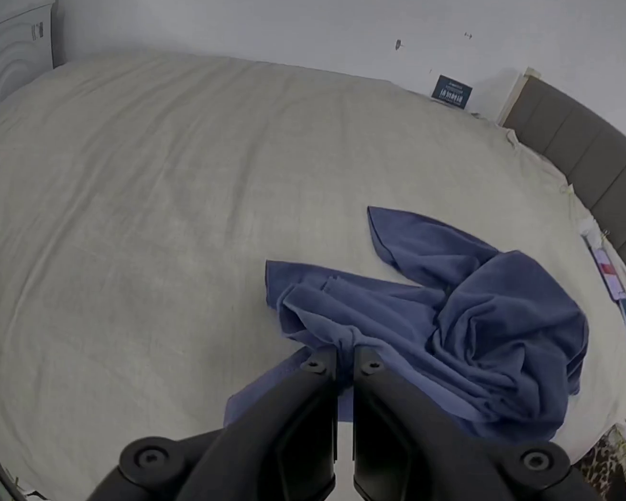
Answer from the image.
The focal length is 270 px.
Range to the spot at (227, 368) (centimeters)? Digits only.

20.2

distance from camera to the spot at (330, 95) (centimeters)? Digits only.

63.5

Measured from the camera, is the spot at (179, 179) farther than the spot at (350, 296)?

yes

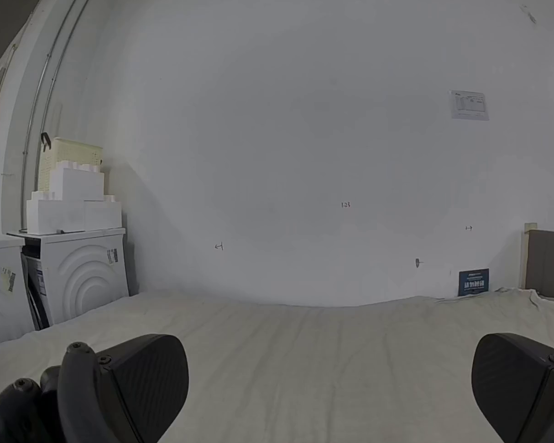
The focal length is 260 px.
Range to the spot at (295, 341) (centimeters)? Digits only.

78.7

distance from camera to the spot at (389, 119) (centimeters)? Digits only.

107.7

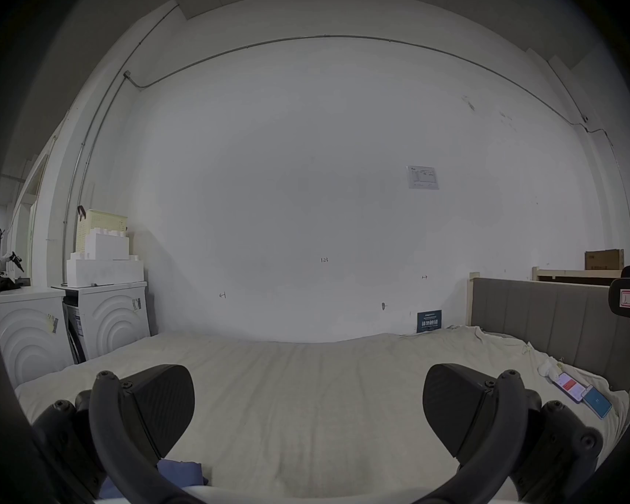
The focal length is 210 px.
Range to the spot at (162, 121) (centimeters)? Digits only.

133.6

distance from camera to the spot at (273, 205) (centimeters)? Digits only.

122.1

